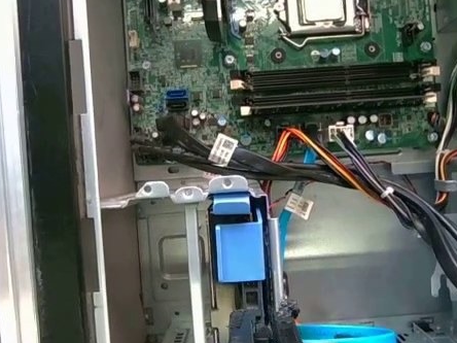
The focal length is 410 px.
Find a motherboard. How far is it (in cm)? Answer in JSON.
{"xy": [271, 24], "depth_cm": 32.6}
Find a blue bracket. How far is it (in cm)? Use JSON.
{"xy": [239, 241], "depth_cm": 18.4}
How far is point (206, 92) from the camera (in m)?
0.32
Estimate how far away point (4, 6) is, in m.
0.34
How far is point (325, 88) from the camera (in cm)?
32.1
